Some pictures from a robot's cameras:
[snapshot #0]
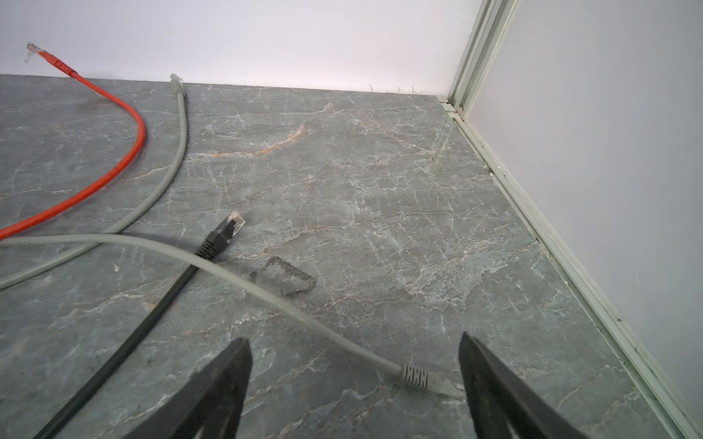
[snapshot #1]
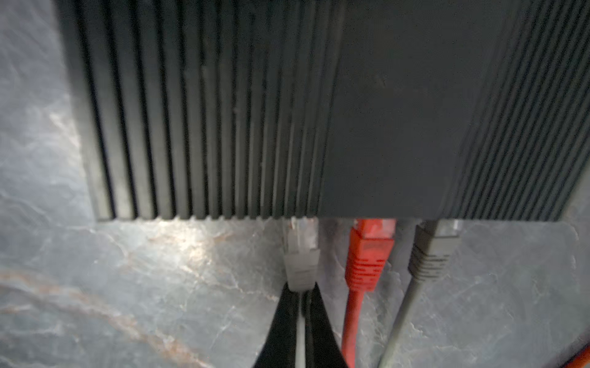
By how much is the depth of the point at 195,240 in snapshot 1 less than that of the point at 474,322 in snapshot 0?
9.8 centimetres

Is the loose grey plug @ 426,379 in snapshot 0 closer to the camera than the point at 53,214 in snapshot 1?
nope

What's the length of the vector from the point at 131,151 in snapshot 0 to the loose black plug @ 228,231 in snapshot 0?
about 14.5 centimetres

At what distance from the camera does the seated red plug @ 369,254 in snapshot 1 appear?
about 7.8 centimetres

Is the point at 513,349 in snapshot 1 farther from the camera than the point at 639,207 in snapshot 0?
nope

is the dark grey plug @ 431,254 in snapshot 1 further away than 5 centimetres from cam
yep

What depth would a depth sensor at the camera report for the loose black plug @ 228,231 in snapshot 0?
about 18.9 centimetres

